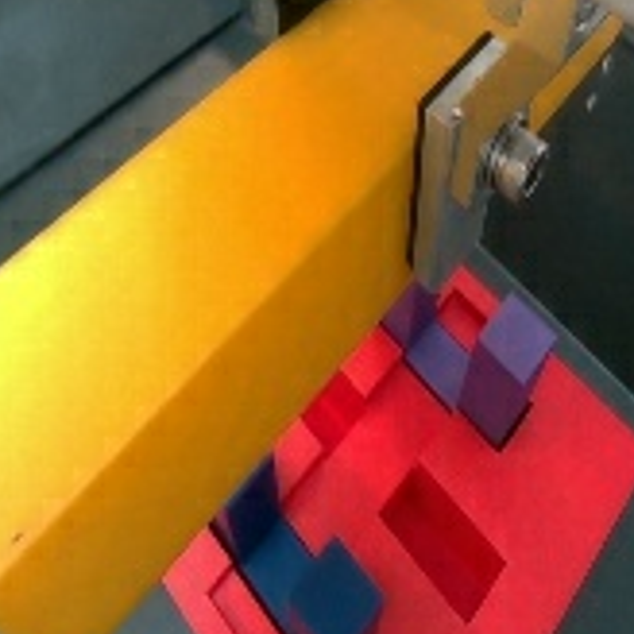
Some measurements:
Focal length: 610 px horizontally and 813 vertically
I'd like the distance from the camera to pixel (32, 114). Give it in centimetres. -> roughly 49.5 cm
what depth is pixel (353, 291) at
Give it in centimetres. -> roughly 11.8 cm
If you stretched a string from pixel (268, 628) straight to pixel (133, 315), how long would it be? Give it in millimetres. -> roughly 247 mm
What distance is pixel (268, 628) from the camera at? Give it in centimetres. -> roughly 31.1 cm
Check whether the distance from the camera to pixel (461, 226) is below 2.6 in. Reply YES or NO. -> NO
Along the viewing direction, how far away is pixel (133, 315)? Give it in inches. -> roughly 3.7 in
